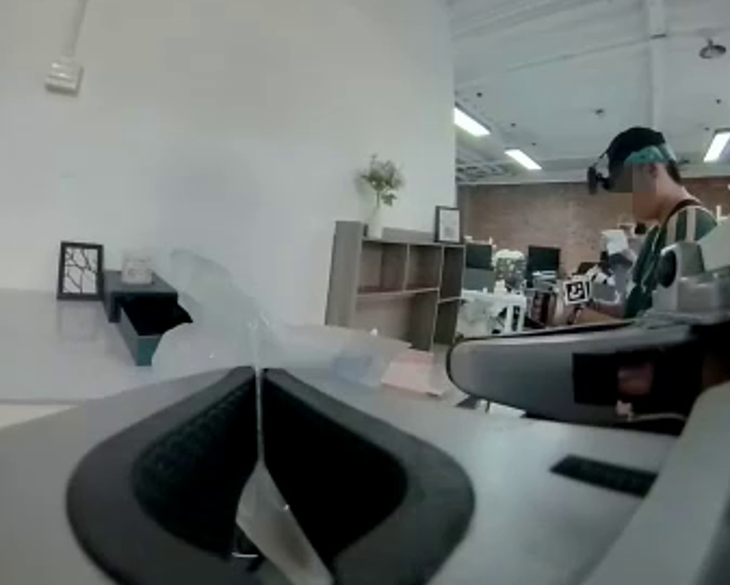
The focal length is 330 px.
The actual distance between the surface at column 412, row 96 and the surface at column 29, row 120 is close to 1.59 m.
The distance between the lens and the surface at column 488, row 347 is 0.14 m.
Relative to the camera, the surface at column 531, row 135 sits at a depth of 4.01 m.
The surface at column 124, row 92 and the surface at column 488, row 347 are 0.95 m apart.
The segment joining the surface at column 531, row 135 and the surface at column 499, row 55 has a length of 1.97 m.
Relative to the camera, the surface at column 499, row 55 sits at a depth of 2.34 m.
Relative to the camera, the surface at column 401, row 144 sits at a depth of 1.45 m.
